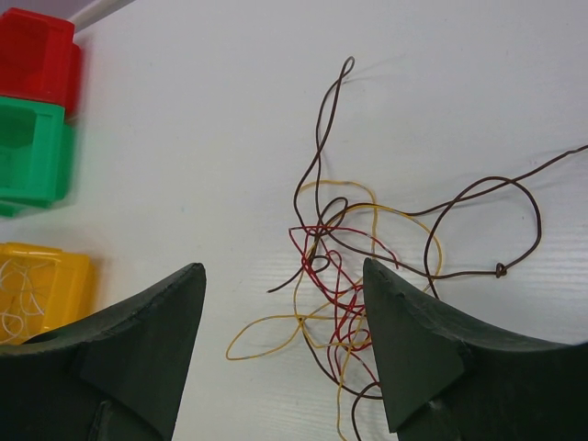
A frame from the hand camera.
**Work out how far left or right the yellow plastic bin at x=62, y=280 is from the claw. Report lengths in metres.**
0.228m to the left.

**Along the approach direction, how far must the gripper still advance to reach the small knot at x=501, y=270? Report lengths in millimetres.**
31mm.

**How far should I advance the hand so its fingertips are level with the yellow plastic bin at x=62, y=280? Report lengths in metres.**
0.107m.

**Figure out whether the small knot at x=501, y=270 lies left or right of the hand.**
Right.

